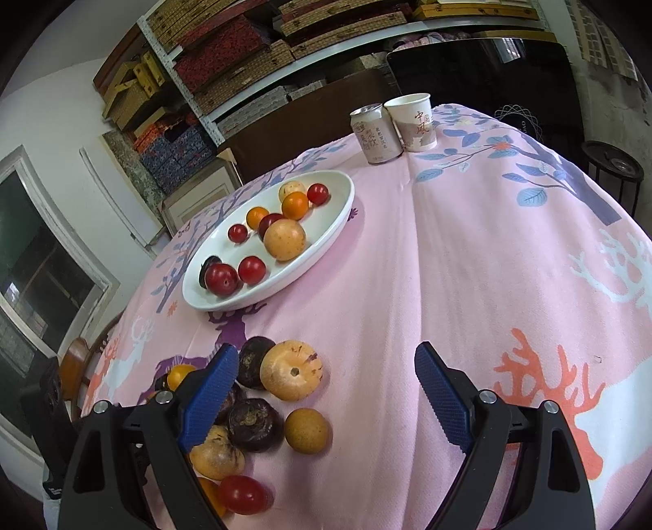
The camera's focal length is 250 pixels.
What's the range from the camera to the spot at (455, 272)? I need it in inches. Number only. 6.5
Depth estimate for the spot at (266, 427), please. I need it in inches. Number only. 5.4
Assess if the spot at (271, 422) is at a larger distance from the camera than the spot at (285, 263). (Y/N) N
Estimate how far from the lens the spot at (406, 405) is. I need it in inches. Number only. 4.9
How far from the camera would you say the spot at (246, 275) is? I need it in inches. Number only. 9.9
